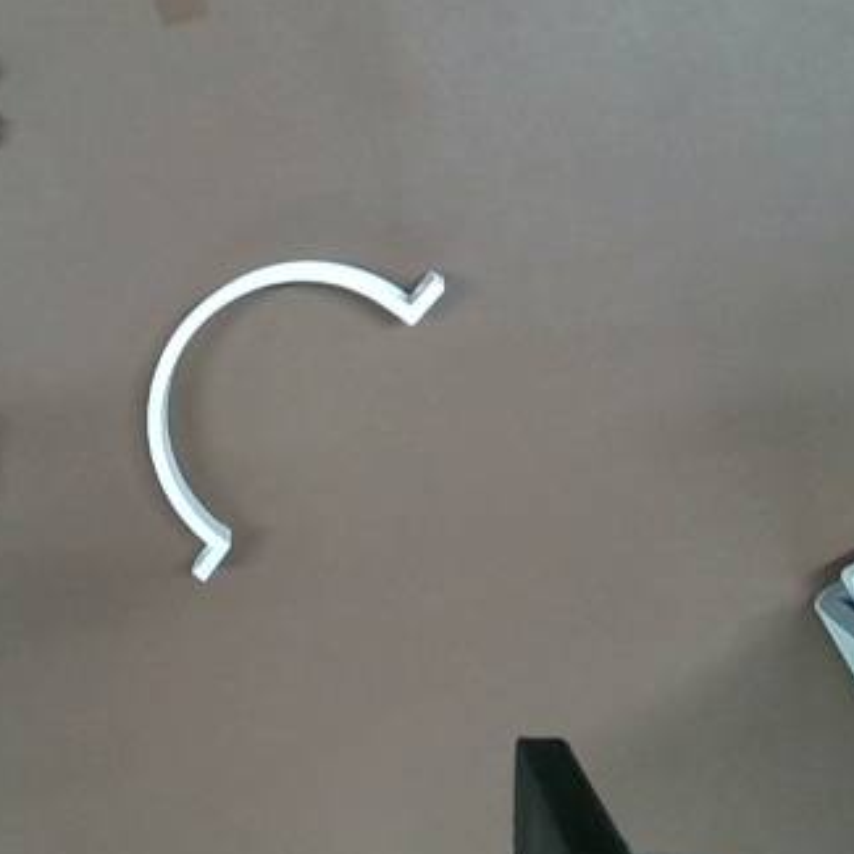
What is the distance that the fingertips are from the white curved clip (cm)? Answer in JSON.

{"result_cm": 36.4}

